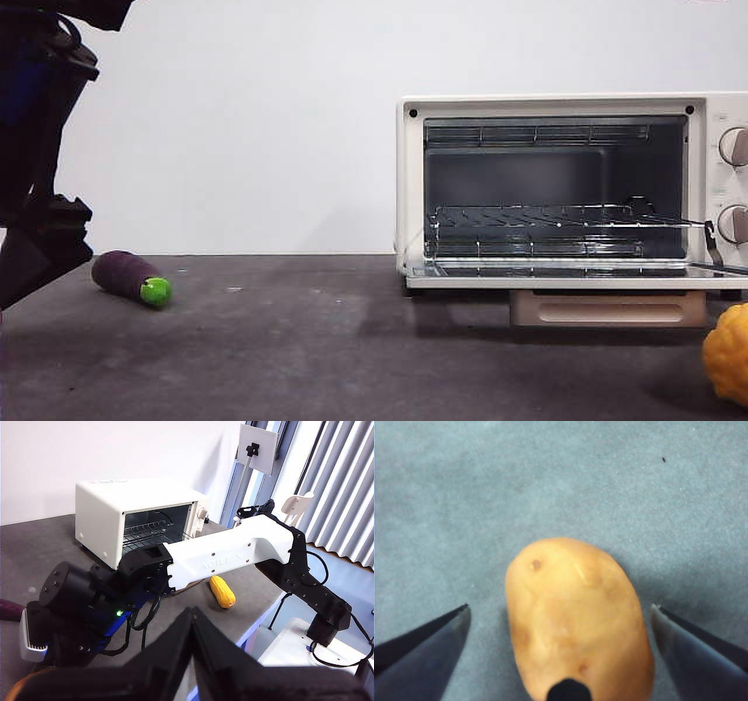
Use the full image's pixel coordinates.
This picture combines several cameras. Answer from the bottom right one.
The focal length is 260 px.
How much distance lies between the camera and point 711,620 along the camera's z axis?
0.519ft

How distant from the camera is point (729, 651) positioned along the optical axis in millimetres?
89

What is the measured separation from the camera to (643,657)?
11.0 centimetres

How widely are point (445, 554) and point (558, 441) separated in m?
0.114

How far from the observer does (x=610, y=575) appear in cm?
11.9

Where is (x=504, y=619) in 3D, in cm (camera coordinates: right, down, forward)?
(-3.7, 3.6, 16.1)

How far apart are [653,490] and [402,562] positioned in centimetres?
17.3

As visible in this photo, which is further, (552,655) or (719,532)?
(719,532)

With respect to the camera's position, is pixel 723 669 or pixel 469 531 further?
pixel 469 531

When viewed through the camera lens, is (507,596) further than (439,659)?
Yes

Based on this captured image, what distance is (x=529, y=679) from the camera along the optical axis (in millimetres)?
108

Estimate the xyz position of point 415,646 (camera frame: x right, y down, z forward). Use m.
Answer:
(-0.050, 0.028, 0.088)

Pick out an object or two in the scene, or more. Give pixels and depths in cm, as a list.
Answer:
- potato (576,620): 10.9 cm
- tabletop (549,479): 18.6 cm

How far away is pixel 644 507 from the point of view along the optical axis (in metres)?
0.178

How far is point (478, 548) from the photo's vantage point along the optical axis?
0.570ft

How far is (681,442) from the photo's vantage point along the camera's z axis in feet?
0.628

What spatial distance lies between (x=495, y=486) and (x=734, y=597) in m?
0.172

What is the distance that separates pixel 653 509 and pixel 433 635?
5.82 inches
